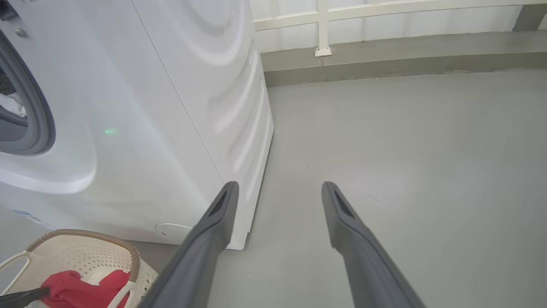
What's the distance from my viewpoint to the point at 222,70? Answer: 35.2 cm.
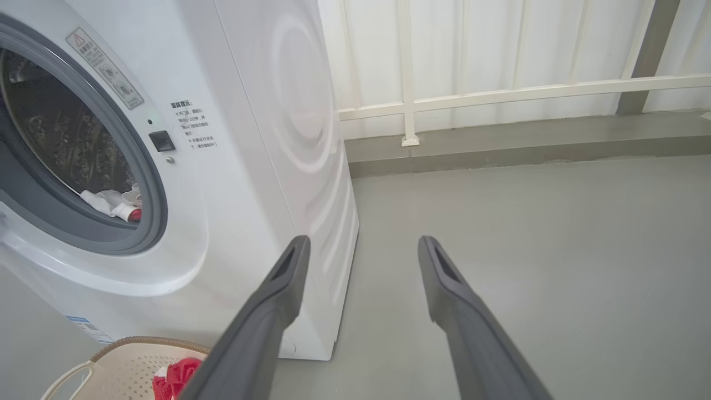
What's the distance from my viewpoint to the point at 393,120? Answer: 125.2 cm.
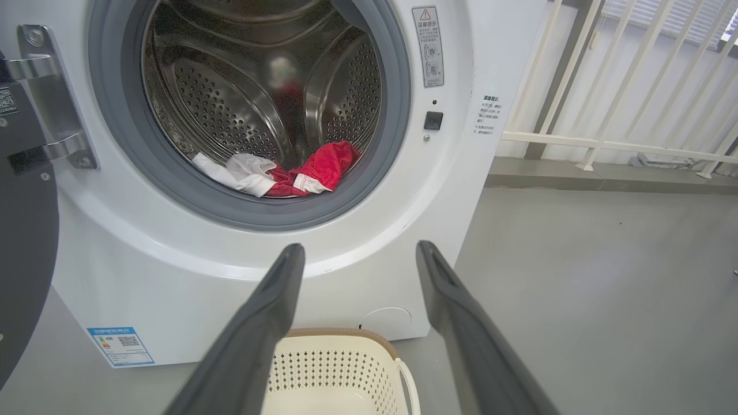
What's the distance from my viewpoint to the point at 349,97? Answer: 66.2 cm.
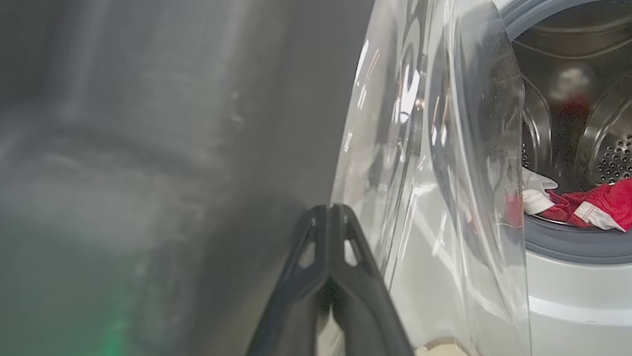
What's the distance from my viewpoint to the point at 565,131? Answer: 71.5 cm.
